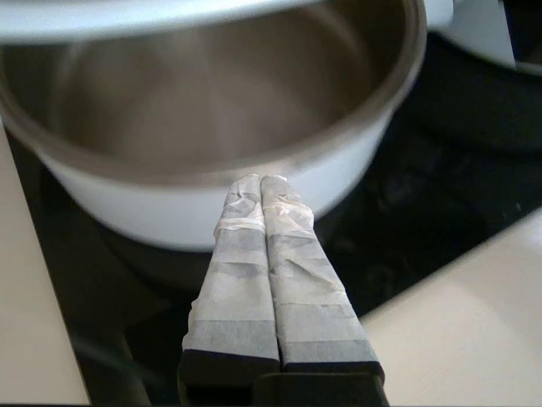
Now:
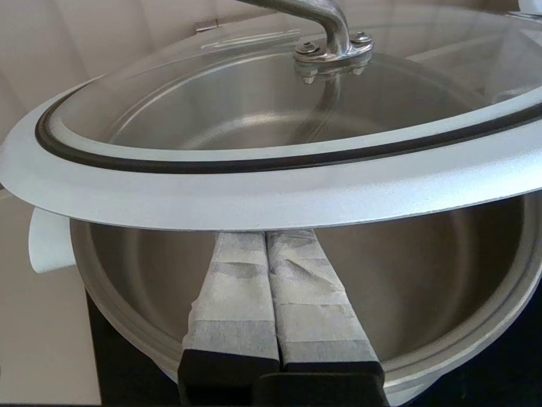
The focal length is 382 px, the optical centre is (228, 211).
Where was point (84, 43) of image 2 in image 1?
out of view
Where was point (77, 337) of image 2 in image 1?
[15, 203]
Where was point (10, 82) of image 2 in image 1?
out of view
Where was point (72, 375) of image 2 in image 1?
[14, 235]
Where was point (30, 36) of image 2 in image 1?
out of view
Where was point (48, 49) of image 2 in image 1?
out of view
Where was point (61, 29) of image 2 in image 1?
out of view
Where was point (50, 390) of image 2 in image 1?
out of view
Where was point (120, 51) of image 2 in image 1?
out of view
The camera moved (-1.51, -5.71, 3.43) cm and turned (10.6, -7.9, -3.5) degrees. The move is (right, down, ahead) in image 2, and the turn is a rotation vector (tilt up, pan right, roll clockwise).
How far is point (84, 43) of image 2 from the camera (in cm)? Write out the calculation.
Match in image 1: out of view, so can't triangulate
Estimated depth: about 40.0 cm
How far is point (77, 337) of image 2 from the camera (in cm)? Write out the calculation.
Match in image 1: (15, 203)
Lens distortion: small
Corrected for the turn = (15, 203) rotated by (-10.6, 7.9, 3.5) degrees = (77, 262)
Disparity in y = 262 - 337 = -75 px
Pixels from centre = 262 - 211 = 51 px
Depth = (focal length * move down - pixels from centre * move ahead) / disparity = (382 * (-5.71) - 51 * 3.43) / (-75) = (-2181.22 - 174.93) / (-75) = -2356.15 / (-75) = 31.4 cm
